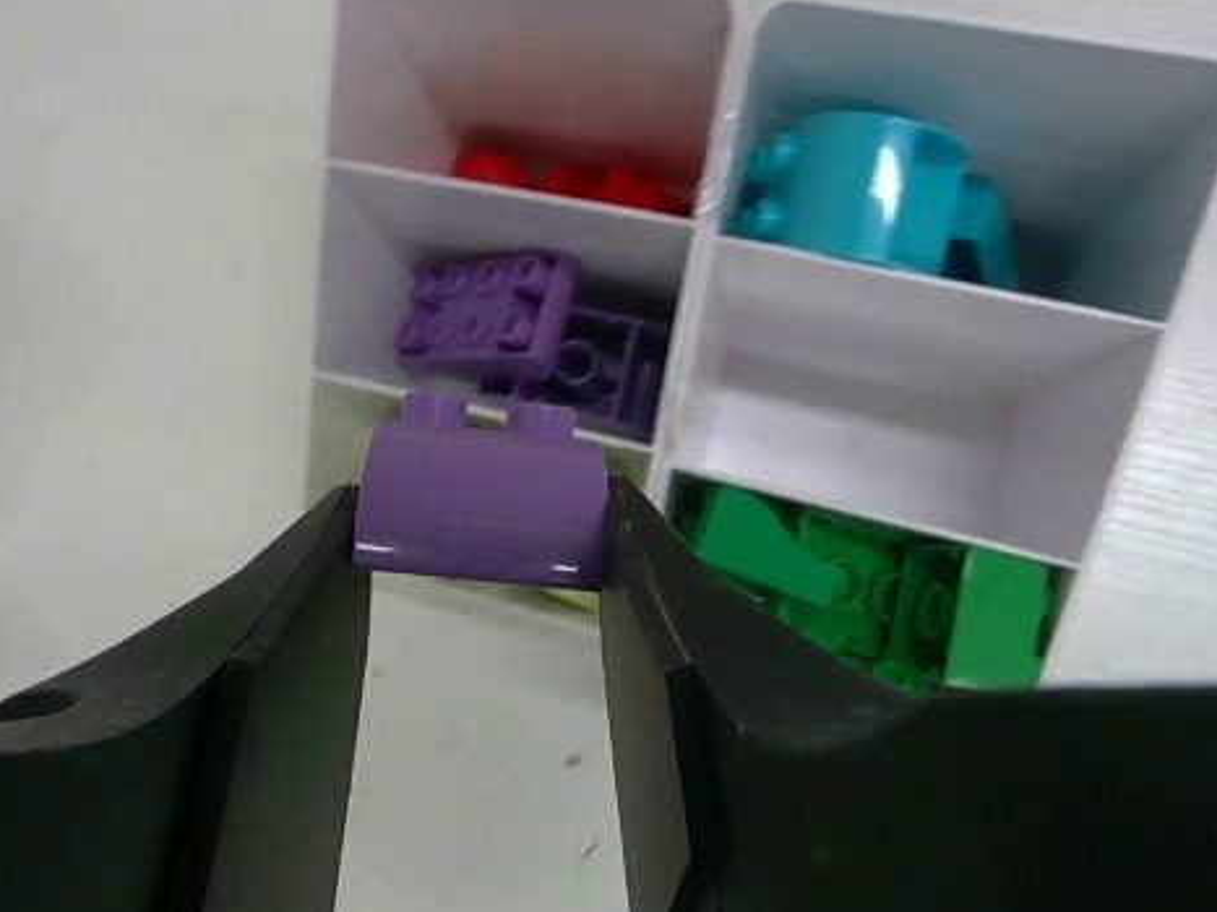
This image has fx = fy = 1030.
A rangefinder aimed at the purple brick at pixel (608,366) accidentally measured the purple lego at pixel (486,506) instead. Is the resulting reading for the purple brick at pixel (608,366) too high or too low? too low
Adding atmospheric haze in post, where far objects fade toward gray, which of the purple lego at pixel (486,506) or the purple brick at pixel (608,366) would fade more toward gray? the purple brick
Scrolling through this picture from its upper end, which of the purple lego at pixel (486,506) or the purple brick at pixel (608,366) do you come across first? the purple brick
